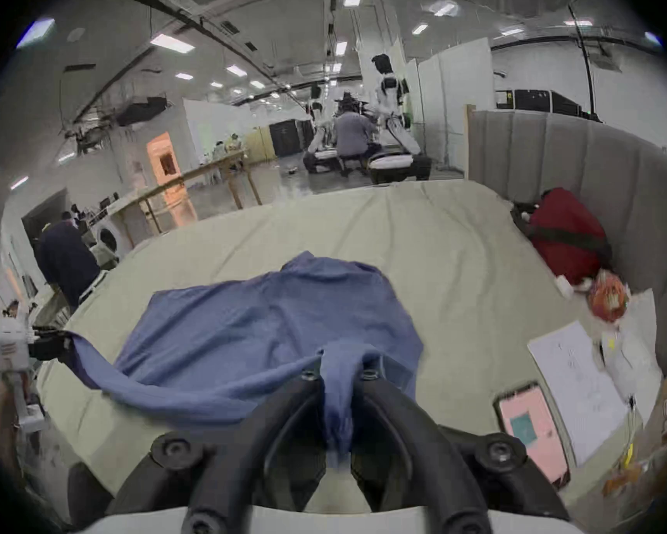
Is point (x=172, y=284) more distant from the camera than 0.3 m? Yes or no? Yes.
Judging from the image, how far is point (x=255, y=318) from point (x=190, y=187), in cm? Close to 756.8 cm.
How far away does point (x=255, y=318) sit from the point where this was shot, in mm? Estimated at 391 mm.
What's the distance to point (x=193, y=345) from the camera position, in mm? Somewhere near 349 mm.
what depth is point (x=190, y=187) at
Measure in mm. Close to 5876 mm.
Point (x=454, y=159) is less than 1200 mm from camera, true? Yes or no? No.
